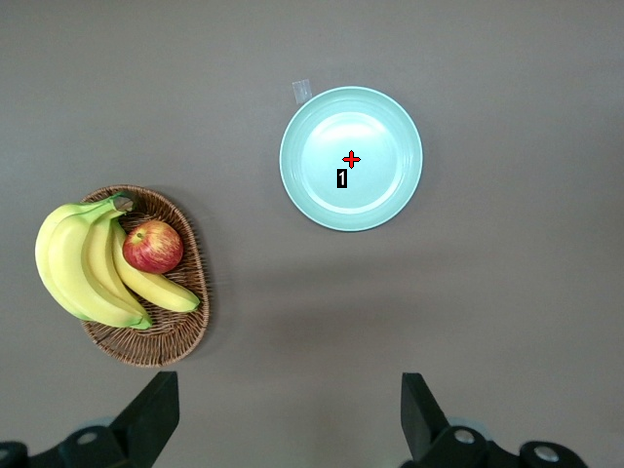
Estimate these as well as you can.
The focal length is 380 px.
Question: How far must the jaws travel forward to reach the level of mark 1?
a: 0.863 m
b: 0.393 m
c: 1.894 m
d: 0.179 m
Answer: b

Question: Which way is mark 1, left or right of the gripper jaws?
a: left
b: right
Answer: b

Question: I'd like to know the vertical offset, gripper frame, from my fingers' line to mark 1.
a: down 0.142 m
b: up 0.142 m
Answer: b

